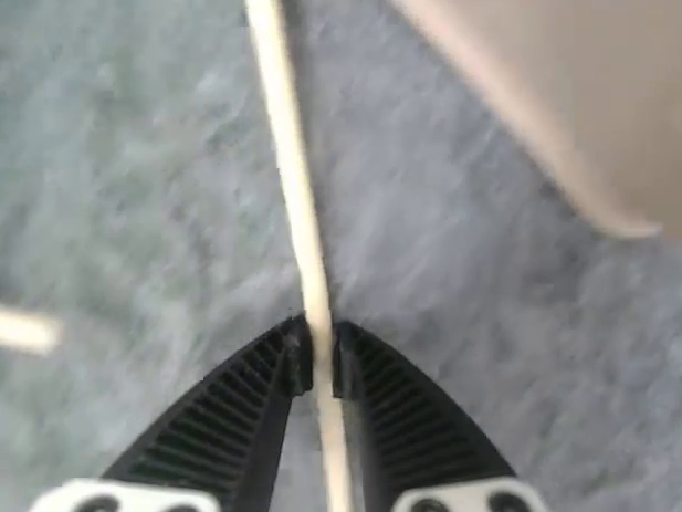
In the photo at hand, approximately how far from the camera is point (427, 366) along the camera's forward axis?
12.4 centimetres

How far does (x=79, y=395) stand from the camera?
0.390 ft

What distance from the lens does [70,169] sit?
10.6 centimetres

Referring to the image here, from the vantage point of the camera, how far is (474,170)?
0.372 feet

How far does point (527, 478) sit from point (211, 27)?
0.136m

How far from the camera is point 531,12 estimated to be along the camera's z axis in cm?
10.0

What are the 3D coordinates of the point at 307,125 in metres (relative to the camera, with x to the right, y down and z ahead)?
(-0.007, -0.028, 0.108)

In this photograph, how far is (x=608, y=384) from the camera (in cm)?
13.0

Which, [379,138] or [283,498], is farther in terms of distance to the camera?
[283,498]

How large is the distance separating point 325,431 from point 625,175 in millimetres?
92

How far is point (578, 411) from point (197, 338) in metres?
0.101

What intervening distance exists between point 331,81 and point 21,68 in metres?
0.062

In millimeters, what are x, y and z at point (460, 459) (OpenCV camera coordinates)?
(20, 35, 85)

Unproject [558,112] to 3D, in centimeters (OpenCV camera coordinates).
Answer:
(4.7, -3.1, 10.6)

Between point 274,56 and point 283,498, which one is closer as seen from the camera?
point 274,56

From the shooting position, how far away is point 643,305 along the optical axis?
126 mm

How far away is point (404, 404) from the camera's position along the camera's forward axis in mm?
98

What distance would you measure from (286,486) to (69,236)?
0.080 m

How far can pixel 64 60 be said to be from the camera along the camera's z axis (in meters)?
0.102

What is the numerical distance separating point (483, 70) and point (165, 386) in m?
0.102

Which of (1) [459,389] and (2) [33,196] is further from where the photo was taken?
(1) [459,389]
